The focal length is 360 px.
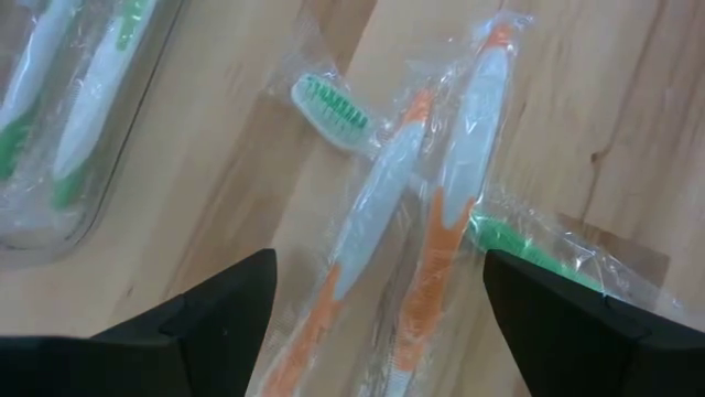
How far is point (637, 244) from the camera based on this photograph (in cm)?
12.3

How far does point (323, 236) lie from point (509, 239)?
2.57 inches

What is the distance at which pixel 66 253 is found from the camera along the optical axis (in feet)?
0.432

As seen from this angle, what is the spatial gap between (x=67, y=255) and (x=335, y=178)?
104 mm

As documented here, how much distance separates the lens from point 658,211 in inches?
4.87

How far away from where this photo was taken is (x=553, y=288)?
0.077 metres

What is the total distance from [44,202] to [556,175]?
0.597ft

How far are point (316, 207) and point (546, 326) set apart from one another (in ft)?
0.262

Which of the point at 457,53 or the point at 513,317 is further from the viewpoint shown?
the point at 457,53

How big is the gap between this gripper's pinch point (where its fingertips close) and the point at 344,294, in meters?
0.025

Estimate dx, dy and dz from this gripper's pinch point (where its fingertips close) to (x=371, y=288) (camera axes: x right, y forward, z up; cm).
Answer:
(-0.4, 1.6, -1.1)

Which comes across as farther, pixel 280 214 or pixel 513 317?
pixel 280 214

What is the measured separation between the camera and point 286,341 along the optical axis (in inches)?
4.92

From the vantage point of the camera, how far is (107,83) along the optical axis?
127 millimetres

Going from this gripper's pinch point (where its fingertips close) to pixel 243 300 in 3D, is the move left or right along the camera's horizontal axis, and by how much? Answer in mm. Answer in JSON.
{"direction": "left", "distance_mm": 35}

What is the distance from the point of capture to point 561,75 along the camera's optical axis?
130 millimetres

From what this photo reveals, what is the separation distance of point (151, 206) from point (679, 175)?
190mm

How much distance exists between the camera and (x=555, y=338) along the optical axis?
0.076 m

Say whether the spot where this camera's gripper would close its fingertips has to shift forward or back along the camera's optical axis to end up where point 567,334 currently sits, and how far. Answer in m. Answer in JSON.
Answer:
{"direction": "back", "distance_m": 0.038}

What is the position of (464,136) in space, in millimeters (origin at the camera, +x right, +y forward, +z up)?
(39, 128, 24)

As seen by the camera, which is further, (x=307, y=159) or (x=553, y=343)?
(x=307, y=159)

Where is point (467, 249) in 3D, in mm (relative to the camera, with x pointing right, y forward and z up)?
(40, 125, -17)

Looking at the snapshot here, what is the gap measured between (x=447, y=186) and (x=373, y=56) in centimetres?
5.6

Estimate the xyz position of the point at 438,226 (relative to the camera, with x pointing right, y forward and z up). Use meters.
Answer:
(0.029, 0.122, -0.008)

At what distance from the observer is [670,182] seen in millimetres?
124
